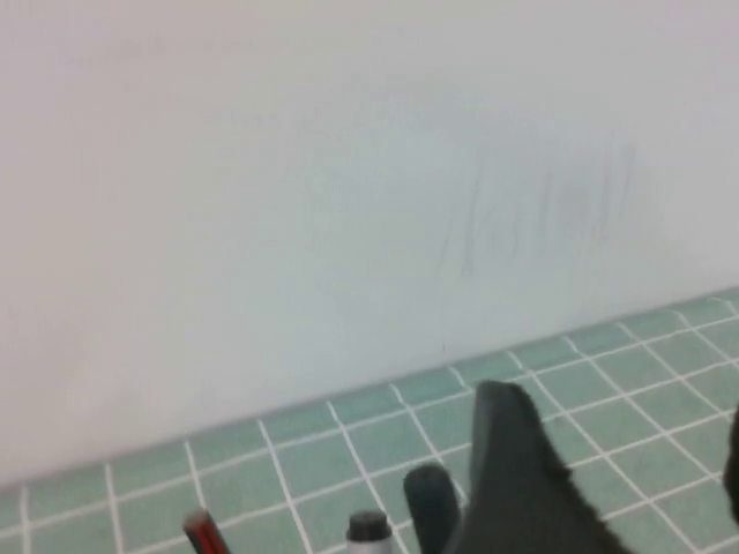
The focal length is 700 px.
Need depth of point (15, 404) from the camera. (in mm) approximately 423 mm
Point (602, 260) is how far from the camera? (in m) approximately 0.540 m
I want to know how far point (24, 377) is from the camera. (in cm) approximately 41.6 cm
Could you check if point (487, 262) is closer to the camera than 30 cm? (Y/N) N
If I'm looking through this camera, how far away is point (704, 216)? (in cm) approximately 55.4 cm
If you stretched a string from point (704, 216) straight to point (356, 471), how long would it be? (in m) approximately 0.336 m
